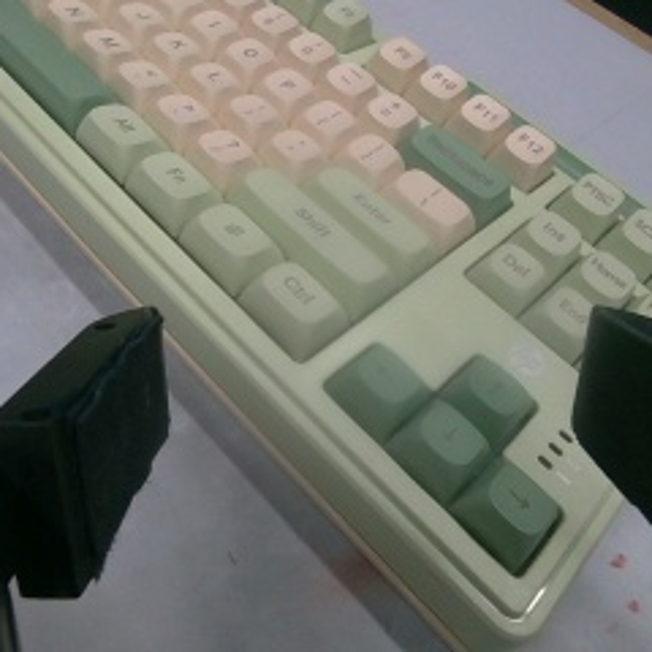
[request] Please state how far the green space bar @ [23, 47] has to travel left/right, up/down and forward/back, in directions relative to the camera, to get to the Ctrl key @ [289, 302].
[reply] right: 8.0 centimeters; down: 7.7 centimeters; back: 3.3 centimeters
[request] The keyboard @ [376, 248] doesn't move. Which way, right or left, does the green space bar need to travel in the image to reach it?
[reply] right
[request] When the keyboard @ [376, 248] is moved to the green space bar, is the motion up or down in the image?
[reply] up
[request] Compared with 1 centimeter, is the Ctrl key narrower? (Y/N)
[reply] N
